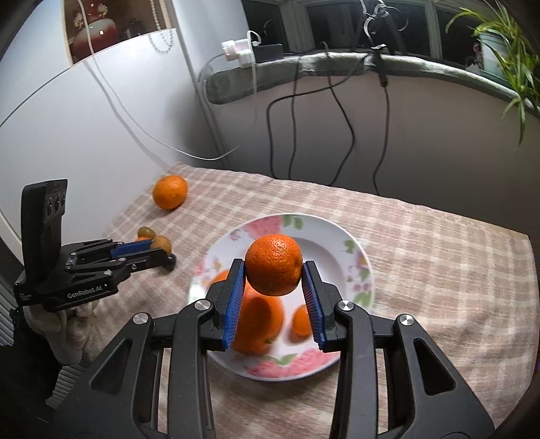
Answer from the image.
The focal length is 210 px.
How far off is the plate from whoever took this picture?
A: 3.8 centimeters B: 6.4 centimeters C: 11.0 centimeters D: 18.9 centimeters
D

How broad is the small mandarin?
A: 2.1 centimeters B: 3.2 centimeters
B

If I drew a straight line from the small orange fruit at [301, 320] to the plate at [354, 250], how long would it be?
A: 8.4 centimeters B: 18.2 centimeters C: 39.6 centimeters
A

